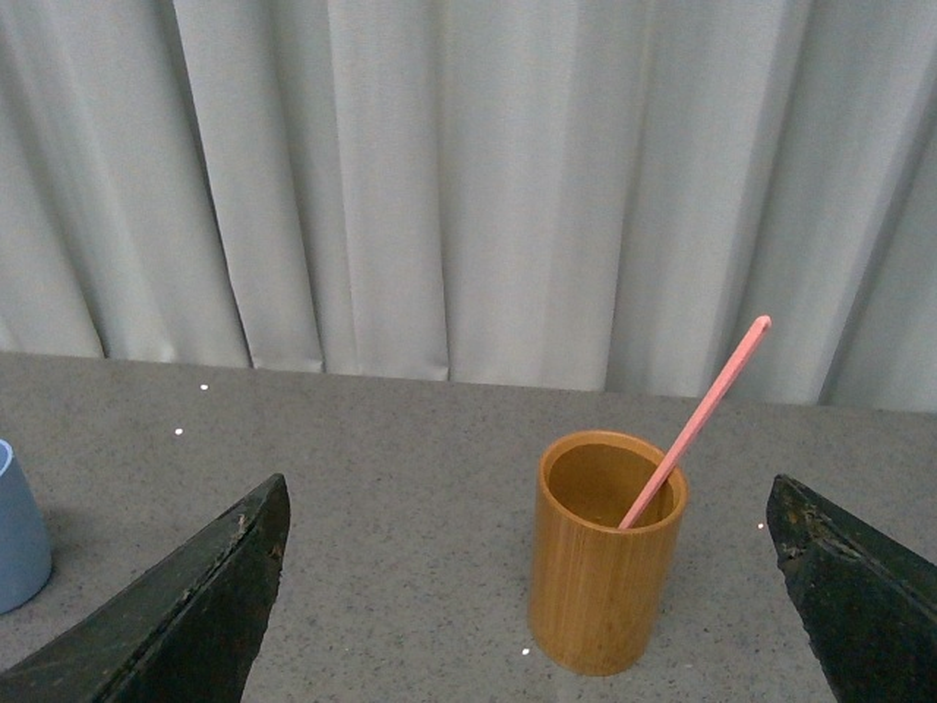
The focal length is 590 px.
For the orange-brown wooden holder, is its width over 160 mm? True or false? -> false
The orange-brown wooden holder is how far from the camera? -> approximately 302 mm
Length of the orange-brown wooden holder? -> approximately 148 mm
